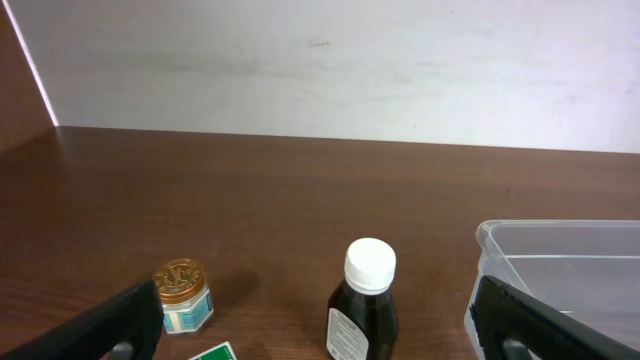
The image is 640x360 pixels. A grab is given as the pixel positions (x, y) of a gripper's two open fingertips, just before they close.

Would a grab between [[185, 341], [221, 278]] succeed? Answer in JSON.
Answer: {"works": true}

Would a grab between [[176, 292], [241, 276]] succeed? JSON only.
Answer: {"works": false, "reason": "finger_hits_object"}

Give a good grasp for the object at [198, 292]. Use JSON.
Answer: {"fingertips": [[150, 316], [222, 289]]}

